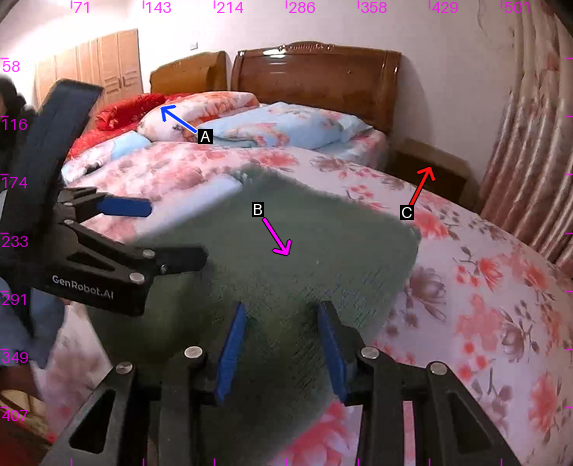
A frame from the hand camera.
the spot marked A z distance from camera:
44.9 inches
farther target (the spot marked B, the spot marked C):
the spot marked C
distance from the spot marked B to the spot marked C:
52.1 inches
